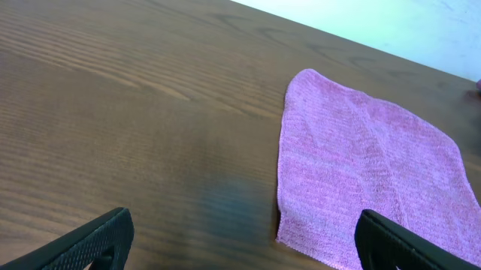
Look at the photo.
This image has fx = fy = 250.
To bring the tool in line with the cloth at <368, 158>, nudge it right.
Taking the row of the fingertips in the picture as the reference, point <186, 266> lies below it.
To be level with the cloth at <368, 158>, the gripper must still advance 0.213 m.
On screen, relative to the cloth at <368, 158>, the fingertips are lower.
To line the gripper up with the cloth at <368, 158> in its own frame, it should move 0.173 m to the right and 0.102 m down.
